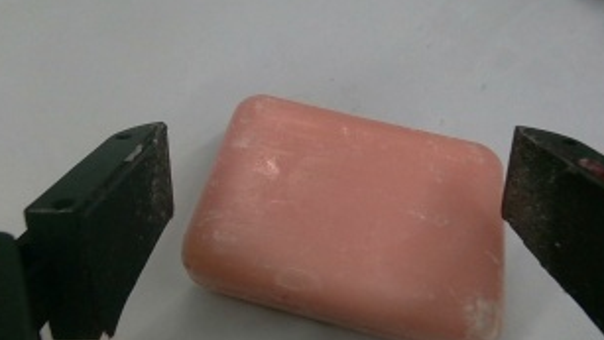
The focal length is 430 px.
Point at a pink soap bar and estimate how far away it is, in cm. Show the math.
Location: (345, 234)
Edge pixels: (205, 190), (503, 257)
Apparent span = √((503 - 205)² + (257 - 190)²) = 305 px
Real span ≈ 7.3 cm
Distance = focal length · real span / apparent span = 430 · 7.3 / 305 = 10.3 cm
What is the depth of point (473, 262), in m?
0.098
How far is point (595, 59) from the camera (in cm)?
17.3
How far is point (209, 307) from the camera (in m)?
0.118
